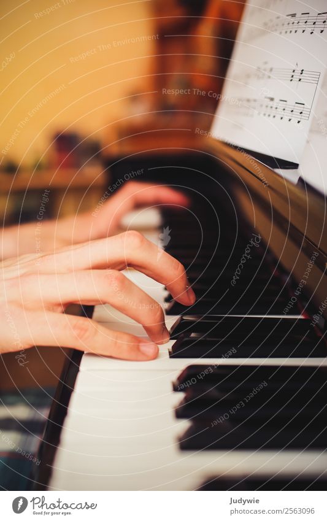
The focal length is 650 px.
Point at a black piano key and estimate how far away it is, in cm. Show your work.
Pixel: (246, 348)
Edge pixels: (171, 348), (326, 348)
Size in pixels = 326 − 171 = 155 px
True size ≈ 8.5 cm
Depth = focal length × true size / size in pixels = 650 × 8.5 / 155 = 35.6 cm
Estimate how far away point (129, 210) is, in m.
0.469
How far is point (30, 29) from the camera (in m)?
0.406
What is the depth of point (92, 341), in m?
0.344
